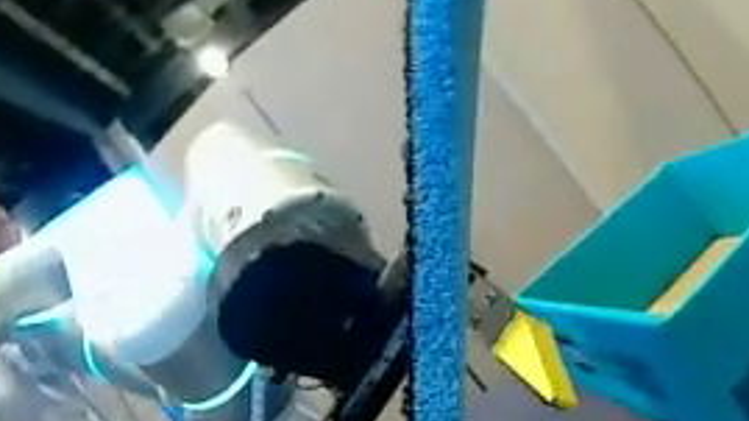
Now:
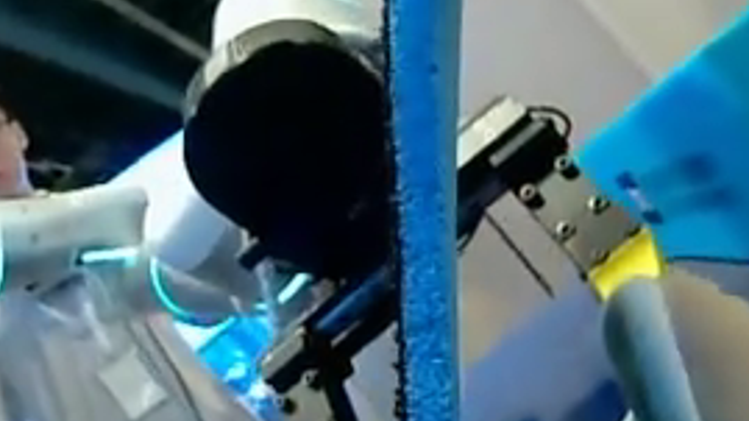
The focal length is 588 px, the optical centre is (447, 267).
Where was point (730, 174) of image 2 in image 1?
[658, 378]
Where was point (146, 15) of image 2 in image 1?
[50, 31]
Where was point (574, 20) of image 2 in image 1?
[485, 90]
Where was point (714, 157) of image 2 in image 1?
[644, 364]
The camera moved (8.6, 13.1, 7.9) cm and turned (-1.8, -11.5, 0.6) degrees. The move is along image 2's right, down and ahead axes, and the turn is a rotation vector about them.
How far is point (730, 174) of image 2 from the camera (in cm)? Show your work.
Match in image 1: (658, 378)
Lens distortion: too large to triangulate
Depth ≈ 32.5 cm
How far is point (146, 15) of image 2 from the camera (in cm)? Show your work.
Match in image 1: (50, 31)
Lens distortion: too large to triangulate
Depth ≈ 506.5 cm
